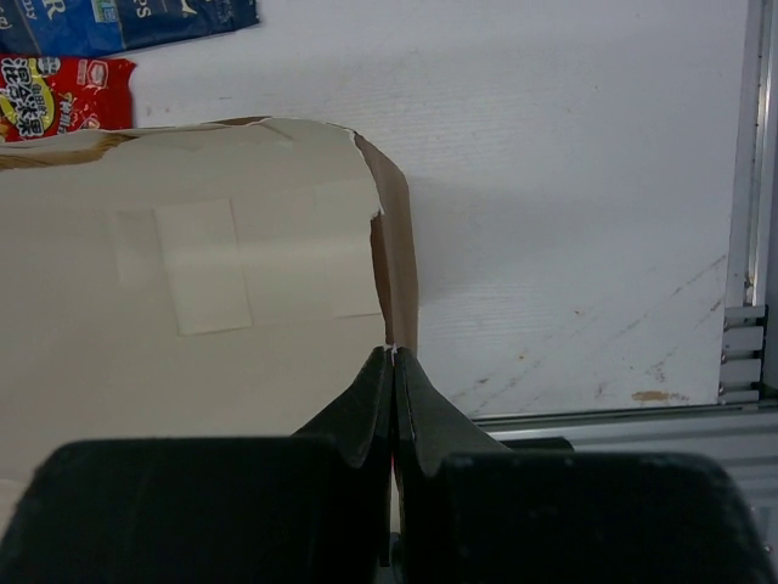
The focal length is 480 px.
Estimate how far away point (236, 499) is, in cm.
3.1
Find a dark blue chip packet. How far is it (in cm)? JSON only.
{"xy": [37, 27], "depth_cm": 35.7}
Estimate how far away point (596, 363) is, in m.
0.407
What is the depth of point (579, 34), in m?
0.357
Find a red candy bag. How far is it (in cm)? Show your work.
Pixel: (52, 96)
Edges: (67, 57), (67, 132)
Size in the image = 132 − 57 = 75 px
Physical size ≈ 5.2 cm
Distance = focal length × physical size / size in the image = 480 × 5.2 / 75 = 33.3 cm
